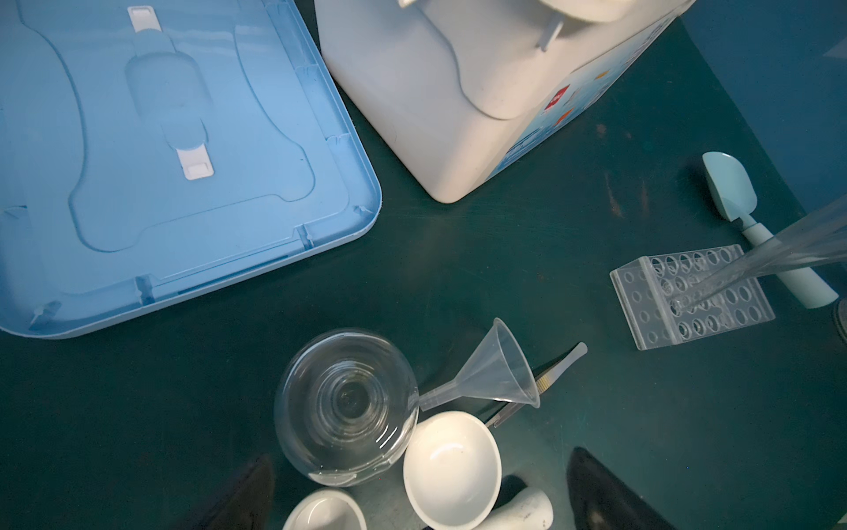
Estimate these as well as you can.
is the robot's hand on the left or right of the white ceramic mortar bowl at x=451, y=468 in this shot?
left

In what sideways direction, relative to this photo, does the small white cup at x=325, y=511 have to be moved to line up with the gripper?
right

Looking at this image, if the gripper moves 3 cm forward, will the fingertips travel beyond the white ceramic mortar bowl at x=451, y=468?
no

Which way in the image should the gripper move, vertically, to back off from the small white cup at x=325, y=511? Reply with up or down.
up

